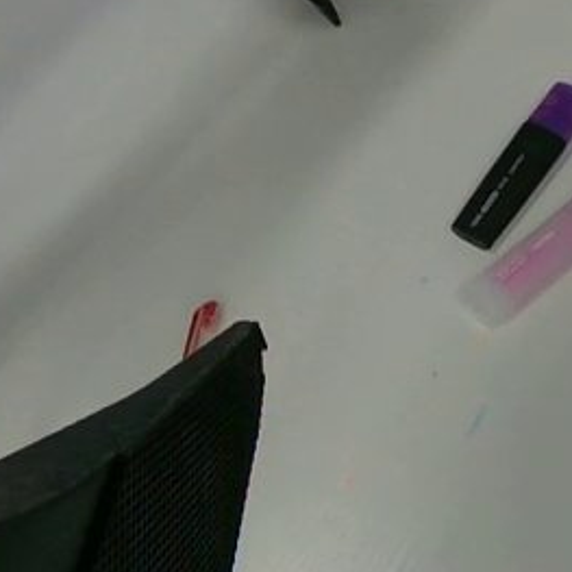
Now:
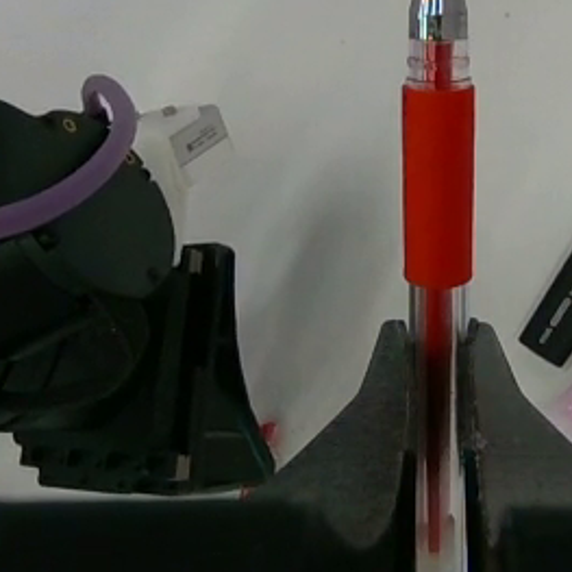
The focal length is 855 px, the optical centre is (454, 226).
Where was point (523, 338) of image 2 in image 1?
[455, 224]
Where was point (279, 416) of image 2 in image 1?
[220, 292]
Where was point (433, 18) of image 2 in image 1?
moved
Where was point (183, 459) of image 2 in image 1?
moved
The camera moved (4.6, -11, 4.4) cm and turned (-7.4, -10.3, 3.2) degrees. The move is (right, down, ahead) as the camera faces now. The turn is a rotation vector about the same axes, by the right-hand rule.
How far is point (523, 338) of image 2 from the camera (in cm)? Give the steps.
Same point in image 1: (455, 224)
Lens distortion: small
Corrected for the turn = (455, 224) rotated by (7.4, 10.3, -3.2) degrees = (608, 107)
Disparity in y = 107 - 338 = -231 px
Pixels from centre = 107 - 226 = -119 px
Depth = (focal length · move down - pixels from centre · move ahead) / disparity = (855 · (-11) - (-119) · 4.4) / (-231) = (-9405 - (-523.6)) / (-231) = -8881.4 / (-231) = 38.4 cm
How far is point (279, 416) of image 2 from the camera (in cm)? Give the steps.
Same point in image 1: (220, 292)
Lens distortion: small
Corrected for the turn = (220, 292) rotated by (7.4, 10.3, -3.2) degrees = (380, 189)
Disparity in y = 189 - 416 = -227 px
Pixels from centre = 189 - 226 = -37 px
Depth = (focal length · move down - pixels from centre · move ahead) / disparity = (855 · (-11) - (-37) · 4.4) / (-227) = (-9405 - (-162.8)) / (-227) = -9242.2 / (-227) = 40.7 cm
